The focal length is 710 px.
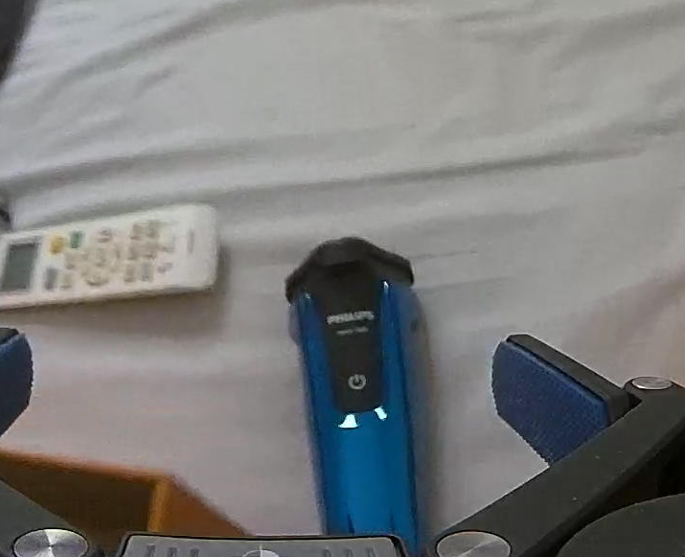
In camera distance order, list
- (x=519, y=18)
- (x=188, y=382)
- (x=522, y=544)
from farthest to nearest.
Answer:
(x=519, y=18)
(x=188, y=382)
(x=522, y=544)

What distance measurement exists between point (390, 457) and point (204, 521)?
0.289 ft

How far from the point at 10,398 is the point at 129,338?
0.716 feet

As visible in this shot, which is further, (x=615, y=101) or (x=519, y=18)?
(x=519, y=18)

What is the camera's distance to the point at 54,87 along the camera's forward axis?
448mm

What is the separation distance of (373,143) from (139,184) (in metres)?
0.130

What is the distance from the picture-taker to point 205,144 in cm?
39.3

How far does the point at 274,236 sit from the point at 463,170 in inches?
3.89

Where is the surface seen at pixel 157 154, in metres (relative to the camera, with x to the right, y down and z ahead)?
(-0.104, -0.069, 0.395)

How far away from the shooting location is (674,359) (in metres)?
0.279

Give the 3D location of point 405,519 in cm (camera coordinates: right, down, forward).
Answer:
(2.3, 8.3, 23.9)

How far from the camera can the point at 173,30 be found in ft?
1.502

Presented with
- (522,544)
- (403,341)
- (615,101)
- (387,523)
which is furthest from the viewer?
(615,101)

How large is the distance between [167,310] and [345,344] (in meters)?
0.104

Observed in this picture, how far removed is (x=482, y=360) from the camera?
296 millimetres

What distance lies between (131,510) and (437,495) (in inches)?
5.06

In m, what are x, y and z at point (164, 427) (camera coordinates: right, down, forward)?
(-0.075, 0.065, 0.300)

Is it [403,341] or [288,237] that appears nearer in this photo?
[403,341]

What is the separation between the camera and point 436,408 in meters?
0.287

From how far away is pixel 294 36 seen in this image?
435 millimetres

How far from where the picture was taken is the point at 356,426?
0.255m

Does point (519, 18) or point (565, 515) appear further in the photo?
point (519, 18)

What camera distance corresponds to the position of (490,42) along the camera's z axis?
0.404 m
